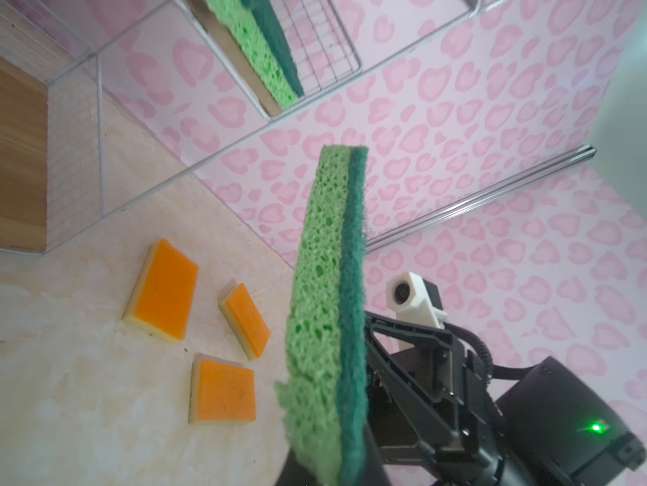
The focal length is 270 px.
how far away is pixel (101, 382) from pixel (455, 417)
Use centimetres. 31
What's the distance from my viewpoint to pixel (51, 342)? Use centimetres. 24
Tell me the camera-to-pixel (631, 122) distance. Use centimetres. 64
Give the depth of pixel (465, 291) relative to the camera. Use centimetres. 76
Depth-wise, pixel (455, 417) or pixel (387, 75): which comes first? pixel (455, 417)
